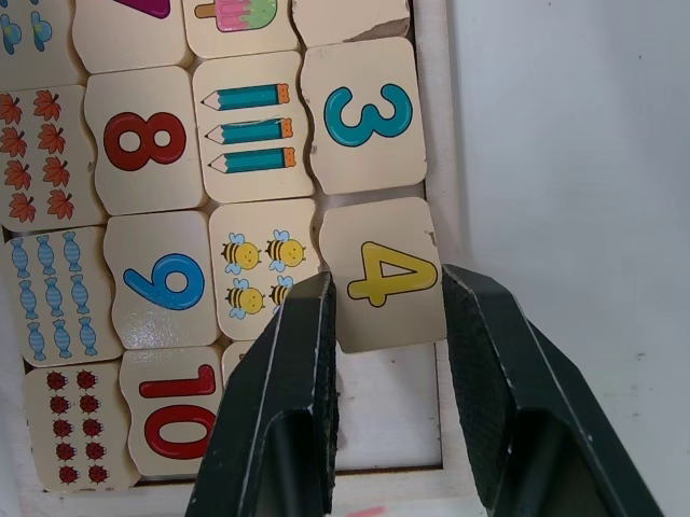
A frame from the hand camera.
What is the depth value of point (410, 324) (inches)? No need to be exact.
4 in.
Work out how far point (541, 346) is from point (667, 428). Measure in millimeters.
80 mm.
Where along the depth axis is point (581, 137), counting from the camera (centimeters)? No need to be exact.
11 cm.
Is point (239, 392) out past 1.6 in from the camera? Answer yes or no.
Yes.
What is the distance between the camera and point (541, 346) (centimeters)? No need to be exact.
7 cm.
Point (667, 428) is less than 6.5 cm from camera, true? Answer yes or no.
No.
